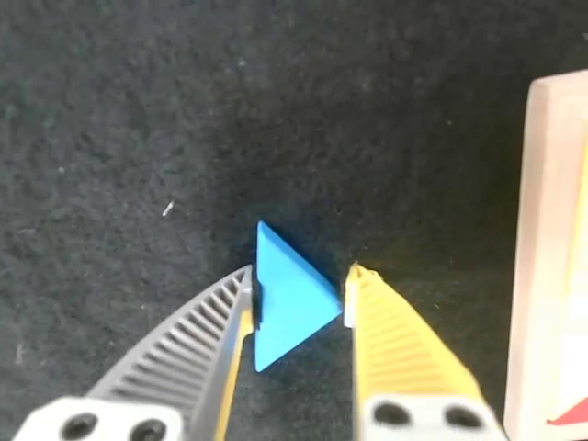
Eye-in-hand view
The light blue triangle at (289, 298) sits 108 mm from the camera.
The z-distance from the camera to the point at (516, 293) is 113 mm.
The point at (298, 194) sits 101 mm from the camera.
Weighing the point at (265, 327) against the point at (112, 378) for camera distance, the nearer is the point at (112, 378).
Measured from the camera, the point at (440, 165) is 98 mm away.
